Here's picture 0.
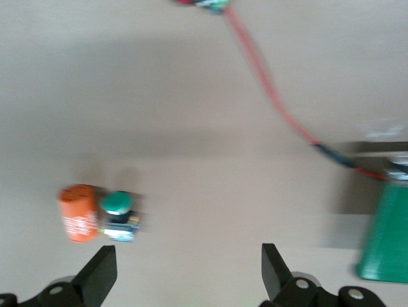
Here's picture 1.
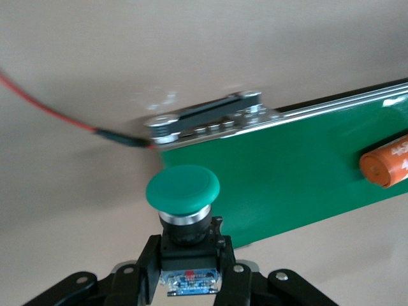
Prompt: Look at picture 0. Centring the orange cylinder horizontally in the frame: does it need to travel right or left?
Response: Right

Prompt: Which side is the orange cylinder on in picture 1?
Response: Right

